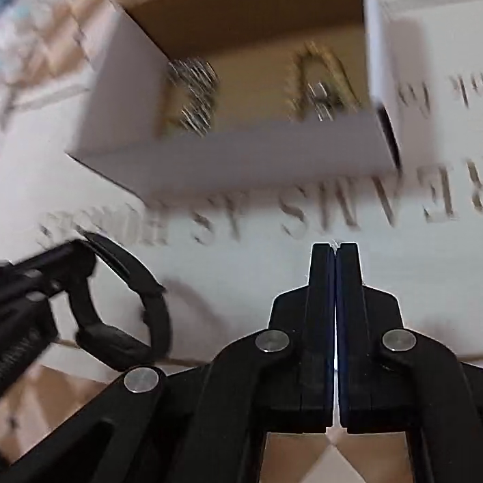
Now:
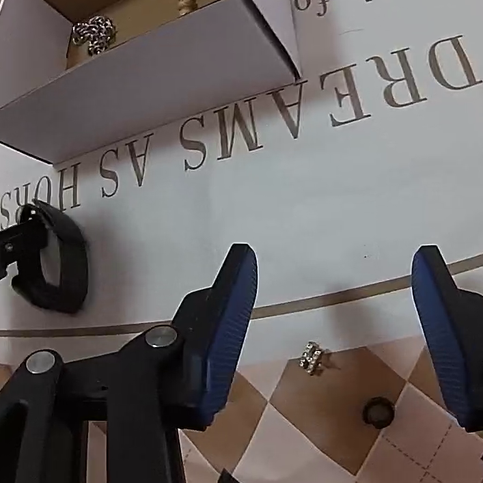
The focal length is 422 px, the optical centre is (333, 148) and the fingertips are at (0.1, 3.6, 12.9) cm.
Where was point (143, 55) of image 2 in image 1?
[268, 138]
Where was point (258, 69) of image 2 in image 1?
[370, 160]
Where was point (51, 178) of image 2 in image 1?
[137, 210]
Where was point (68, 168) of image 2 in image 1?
[156, 204]
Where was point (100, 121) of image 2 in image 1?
[202, 175]
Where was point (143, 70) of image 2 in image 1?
[269, 148]
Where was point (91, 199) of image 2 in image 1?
[182, 241]
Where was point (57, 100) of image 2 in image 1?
[165, 152]
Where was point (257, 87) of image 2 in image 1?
[360, 170]
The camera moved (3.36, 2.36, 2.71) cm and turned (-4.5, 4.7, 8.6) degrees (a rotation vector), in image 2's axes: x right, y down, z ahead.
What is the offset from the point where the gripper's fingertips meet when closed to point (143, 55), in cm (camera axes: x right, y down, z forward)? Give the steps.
In image 1: (268, 138)
Lens distortion: too large to triangulate
Depth ≈ 15.8 cm
Right of the camera ≈ -7.8 cm
Down from the camera ≈ -3.8 cm
Offset = (right, down, depth) - fingertips = (-7.8, -3.8, 15.8) - (0.1, 3.6, 12.9) = (-7.9, -7.4, 2.9) cm
Would the fingertips close on that exact spot? no
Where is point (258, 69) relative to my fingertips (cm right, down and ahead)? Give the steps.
In image 1: (370, 160)
Lens distortion: small
Without the rotation = (370, 160) rotated by (4.5, -4.7, -8.6) degrees = (334, 124)
Parallax in x = 334 - 258 = 76 px
Pixels from centre = 334 - 333 = 1 px
Depth = (focal length × move right - pixels from centre × move ahead) / parallax = (422 × 3.36 - 1 × 2.71) / 76 = (1417.92 - 2.71) / 76 = 1415.21 / 76 = 18.6 cm
Right of the camera = (x - centre x) × depth / focal length = (258 - 333) × 18.6 / 422 = -3.3 cm
Down from the camera = (y - centre y) × depth / focal length = (69 - 148) × 18.6 / 422 = -3.5 cm
Offset = (right, down, depth) - fingertips = (-3.3, -3.5, 18.6) - (0.1, 3.6, 12.9) = (-3.4, -7.1, 5.7) cm
Would the fingertips close on that exact spot? no
